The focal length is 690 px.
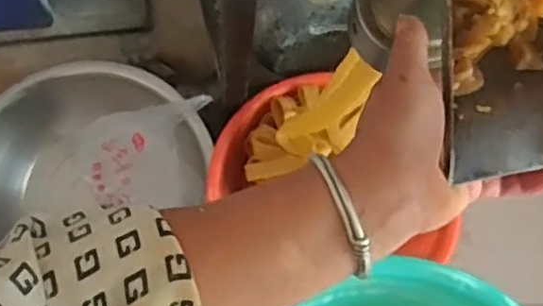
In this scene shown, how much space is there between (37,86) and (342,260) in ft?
3.48

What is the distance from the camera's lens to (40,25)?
146.0 cm

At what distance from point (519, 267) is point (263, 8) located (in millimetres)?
738

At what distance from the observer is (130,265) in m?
0.33

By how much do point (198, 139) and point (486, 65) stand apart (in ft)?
2.89

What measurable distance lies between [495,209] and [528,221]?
68 millimetres

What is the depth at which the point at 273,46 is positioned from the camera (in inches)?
48.18

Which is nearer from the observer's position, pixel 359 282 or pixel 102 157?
pixel 359 282

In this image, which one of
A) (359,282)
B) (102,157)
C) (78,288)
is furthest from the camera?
(102,157)

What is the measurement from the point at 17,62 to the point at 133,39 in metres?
0.26

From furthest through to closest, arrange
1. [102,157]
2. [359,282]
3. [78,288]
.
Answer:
[102,157], [359,282], [78,288]

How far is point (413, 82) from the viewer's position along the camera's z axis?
37.3 centimetres

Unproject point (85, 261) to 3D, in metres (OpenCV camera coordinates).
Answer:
(-0.091, 0.053, 0.330)

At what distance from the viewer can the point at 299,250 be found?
1.138 ft

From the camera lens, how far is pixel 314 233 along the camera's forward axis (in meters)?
0.35

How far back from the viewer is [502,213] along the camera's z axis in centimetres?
144.7

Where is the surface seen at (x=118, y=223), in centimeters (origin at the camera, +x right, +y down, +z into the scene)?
(-7.9, 3.6, 34.8)

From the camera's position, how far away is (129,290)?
325mm

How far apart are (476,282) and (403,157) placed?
451mm

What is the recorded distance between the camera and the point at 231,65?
3.342 feet

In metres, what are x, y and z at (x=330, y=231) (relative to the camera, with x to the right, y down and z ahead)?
(0.030, 0.040, 0.355)
